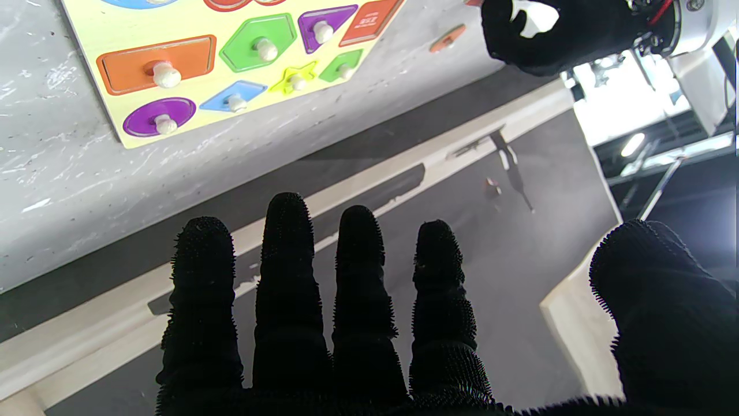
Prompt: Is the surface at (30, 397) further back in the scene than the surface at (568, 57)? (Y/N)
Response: Y

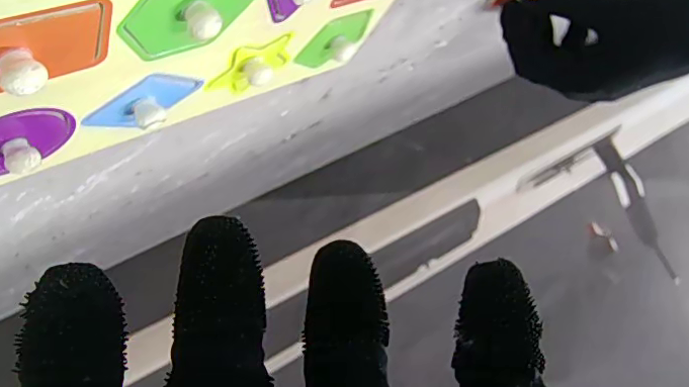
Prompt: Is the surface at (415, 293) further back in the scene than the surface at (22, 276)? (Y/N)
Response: Y

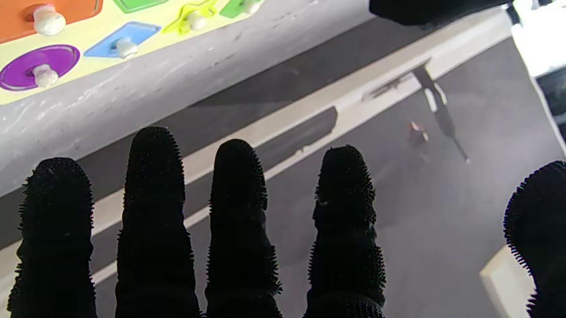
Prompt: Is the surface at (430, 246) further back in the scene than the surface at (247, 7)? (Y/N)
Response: Y

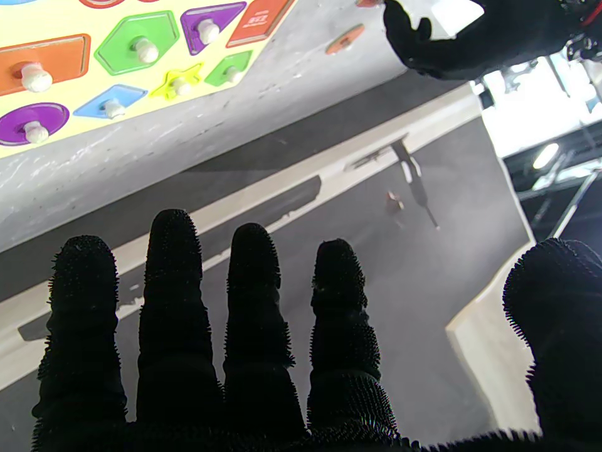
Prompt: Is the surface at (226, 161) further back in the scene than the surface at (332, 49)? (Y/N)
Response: Y

